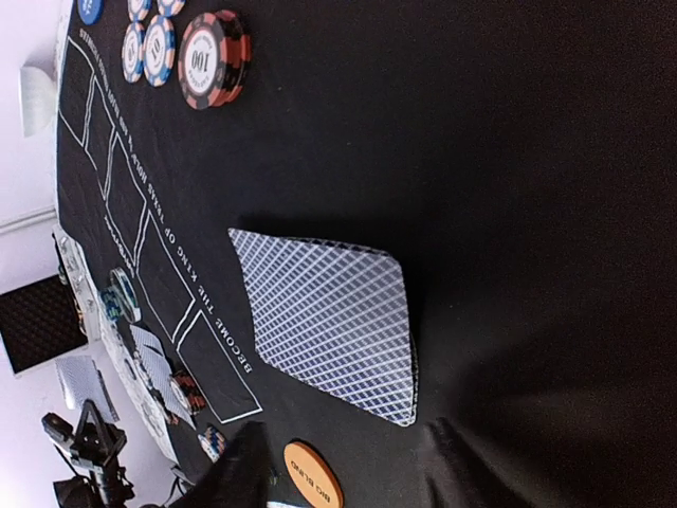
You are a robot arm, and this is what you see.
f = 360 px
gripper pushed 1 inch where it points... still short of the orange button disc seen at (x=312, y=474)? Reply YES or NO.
YES
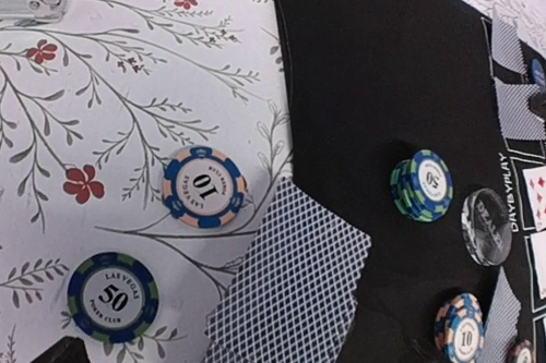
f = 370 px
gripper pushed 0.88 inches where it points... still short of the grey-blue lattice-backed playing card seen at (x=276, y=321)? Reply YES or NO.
YES
